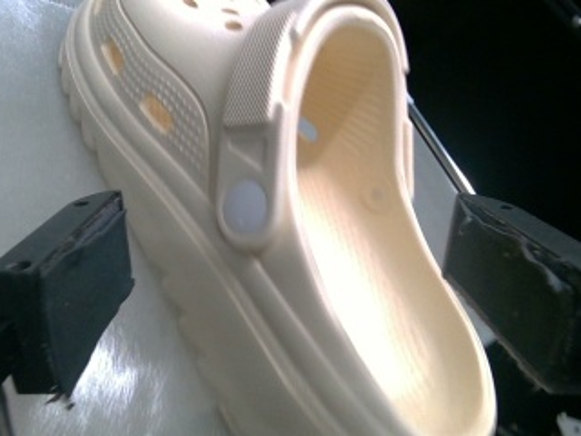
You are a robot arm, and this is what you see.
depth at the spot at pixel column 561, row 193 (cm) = 80.1
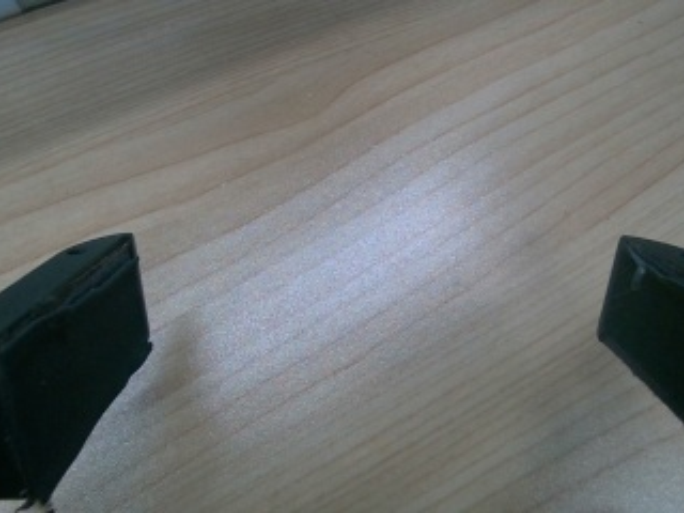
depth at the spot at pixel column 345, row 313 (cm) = 11.5
